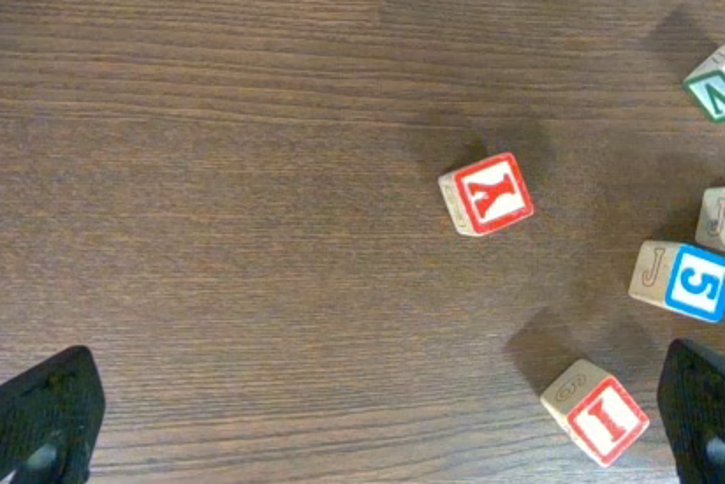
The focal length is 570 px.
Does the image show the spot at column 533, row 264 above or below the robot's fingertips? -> The spot at column 533, row 264 appears above the robot's fingertips in the image.
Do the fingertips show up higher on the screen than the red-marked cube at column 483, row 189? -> No.
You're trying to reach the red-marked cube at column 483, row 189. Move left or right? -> Right, I think.
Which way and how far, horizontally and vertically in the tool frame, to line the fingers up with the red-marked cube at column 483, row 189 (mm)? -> Move the gripper 43 mm right and 44 mm down.
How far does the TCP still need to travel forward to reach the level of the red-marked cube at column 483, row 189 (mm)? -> The red-marked cube at column 483, row 189: 153 mm.
